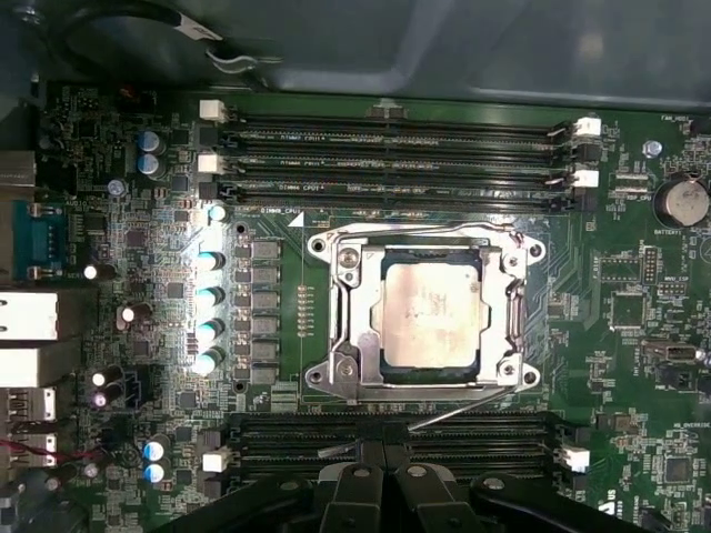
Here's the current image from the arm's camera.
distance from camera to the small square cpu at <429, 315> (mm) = 183
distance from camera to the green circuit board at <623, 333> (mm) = 199
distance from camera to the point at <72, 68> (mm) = 145
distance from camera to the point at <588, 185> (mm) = 176
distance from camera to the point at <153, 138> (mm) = 172
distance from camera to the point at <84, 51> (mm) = 143
